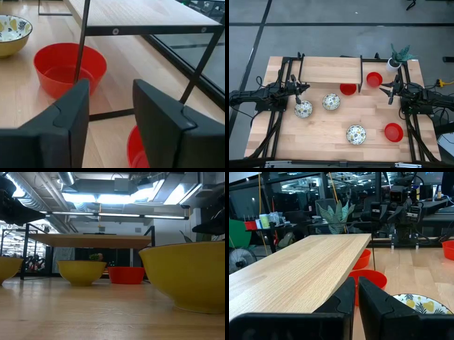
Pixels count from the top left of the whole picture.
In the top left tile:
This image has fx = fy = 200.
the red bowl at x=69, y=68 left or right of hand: left
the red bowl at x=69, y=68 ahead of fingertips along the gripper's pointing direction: 241 millimeters
